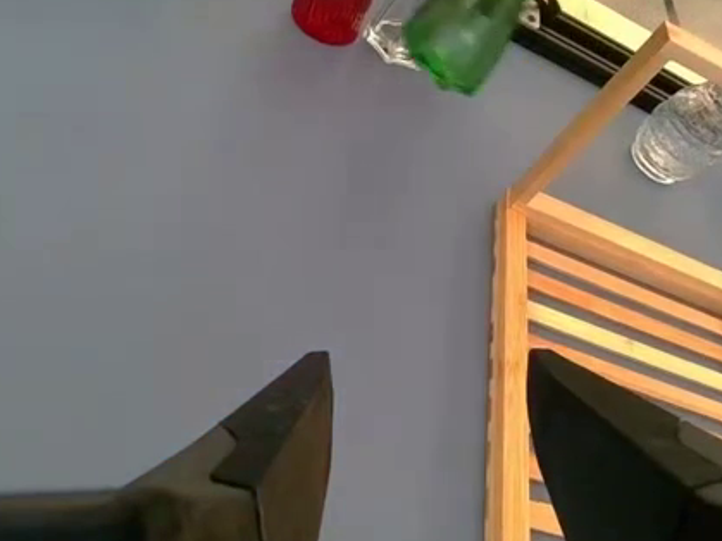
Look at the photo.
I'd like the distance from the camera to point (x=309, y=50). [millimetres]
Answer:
Its depth is about 444 millimetres.
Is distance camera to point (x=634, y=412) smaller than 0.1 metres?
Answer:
Yes.
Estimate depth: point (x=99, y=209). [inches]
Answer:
Roughly 12.0 inches.
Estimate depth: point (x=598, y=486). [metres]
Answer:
It's 0.076 metres away.
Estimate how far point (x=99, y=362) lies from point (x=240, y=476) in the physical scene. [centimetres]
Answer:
About 23.2 centimetres, straight-line.
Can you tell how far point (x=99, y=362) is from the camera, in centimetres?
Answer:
Estimated at 26.4 centimetres.
